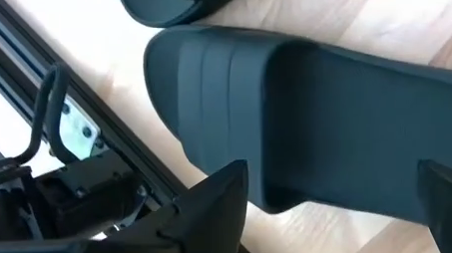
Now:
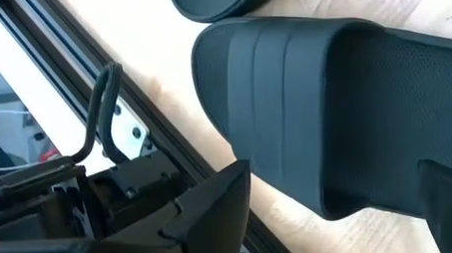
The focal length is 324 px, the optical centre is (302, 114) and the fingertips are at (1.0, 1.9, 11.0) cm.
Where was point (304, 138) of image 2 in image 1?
[246, 141]
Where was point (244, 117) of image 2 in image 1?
[194, 121]
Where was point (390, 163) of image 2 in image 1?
[326, 163]
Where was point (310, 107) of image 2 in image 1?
[252, 114]
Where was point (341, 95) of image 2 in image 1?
[282, 102]
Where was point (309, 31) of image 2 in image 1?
[251, 45]
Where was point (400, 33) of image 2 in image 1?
[333, 49]
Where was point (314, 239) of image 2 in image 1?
[261, 231]
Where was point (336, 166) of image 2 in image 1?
[278, 166]
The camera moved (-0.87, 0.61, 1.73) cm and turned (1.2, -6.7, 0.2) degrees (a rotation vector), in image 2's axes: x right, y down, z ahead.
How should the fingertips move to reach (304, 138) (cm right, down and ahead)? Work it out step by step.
In image 1: (246, 141)
Lens distortion: small
Corrected for the turn = (246, 141) rotated by (-1.2, 6.7, -0.2) degrees = (284, 148)
Shift in x = 284 − 304 = -20 px
Pixels from centre = 284 − 302 = -18 px
Depth = (focal length × move right − pixels from centre × move ahead) / shift = (324 × (-0.87) − (-18) × 1.73) / (-20) = (-281.88 − (-31.14)) / (-20) = -250.74 / (-20) = 12.5 cm
Right of the camera = (x − centre x) × depth / focal length = (304 − 302) × 12.5 / 324 = 0.1 cm
Down from the camera = (y − centre y) × depth / focal length = (138 − 114) × 12.5 / 324 = 0.9 cm
From the fingertips = (right, down, depth) − fingertips = (0.1, 0.9, 12.5) − (1.0, 1.9, 11.0) = (-0.9, -1.0, 1.5) cm
Between the fingers? no
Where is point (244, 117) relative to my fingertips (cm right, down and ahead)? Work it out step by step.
In image 1: (194, 121)
Lens distortion: small
Corrected for the turn = (194, 121) rotated by (-1.2, 6.7, -0.2) degrees = (235, 128)
Shift in y = 128 − 117 = 11 px
Pixels from centre = 128 − 114 = 14 px
Depth = (focal length × move down − pixels from centre × move ahead) / shift = (324 × 0.61 − 14 × 1.73) / 11 = (197.64 − 24.22) / 11 = 173.42 / 11 = 15.8 cm
Right of the camera = (x − centre x) × depth / focal length = (244 − 302) × 15.8 / 324 = -2.8 cm
Down from the camera = (y − centre y) × depth / focal length = (117 − 114) × 15.8 / 324 = 0.1 cm
From the fingertips = (right, down, depth) − fingertips = (-2.8, 0.1, 15.8) − (1.0, 1.9, 11.0) = (-3.8, -1.8, 4.8) cm
Between the fingers? no
